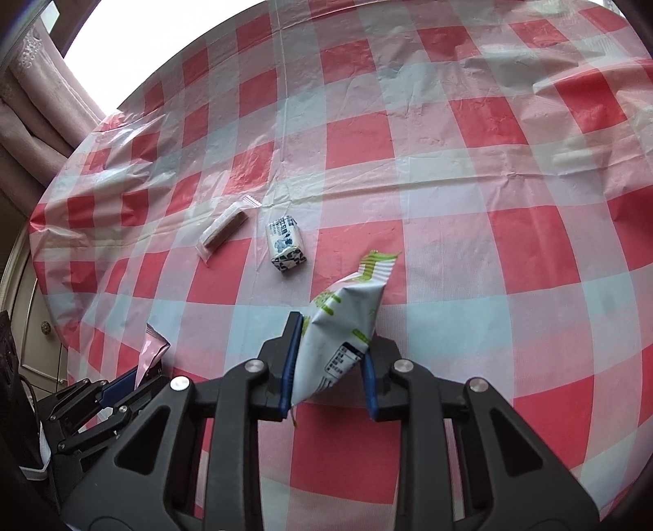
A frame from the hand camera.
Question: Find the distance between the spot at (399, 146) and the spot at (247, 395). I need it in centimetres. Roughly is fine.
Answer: ~19 cm

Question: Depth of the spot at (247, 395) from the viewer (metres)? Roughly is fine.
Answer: 0.06 m.

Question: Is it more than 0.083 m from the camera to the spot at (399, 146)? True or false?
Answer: True

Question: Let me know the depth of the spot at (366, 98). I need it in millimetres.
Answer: Maybe 200 mm.

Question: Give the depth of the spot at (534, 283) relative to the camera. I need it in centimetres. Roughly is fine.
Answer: Somewhere near 10 cm.

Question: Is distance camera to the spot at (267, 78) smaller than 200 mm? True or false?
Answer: False

